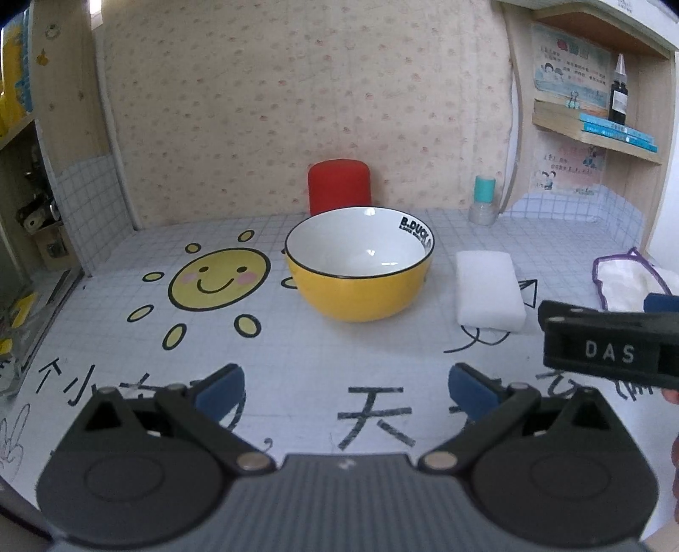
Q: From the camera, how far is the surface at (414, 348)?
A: 22.3 cm
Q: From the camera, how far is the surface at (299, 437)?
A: 17.2 cm
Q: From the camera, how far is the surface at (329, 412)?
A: 18.6 cm
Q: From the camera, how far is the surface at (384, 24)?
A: 27.3 cm
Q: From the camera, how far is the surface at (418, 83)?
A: 31.9 cm
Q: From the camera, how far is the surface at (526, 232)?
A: 35.6 cm
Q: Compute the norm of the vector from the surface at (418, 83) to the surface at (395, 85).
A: 2.9 cm
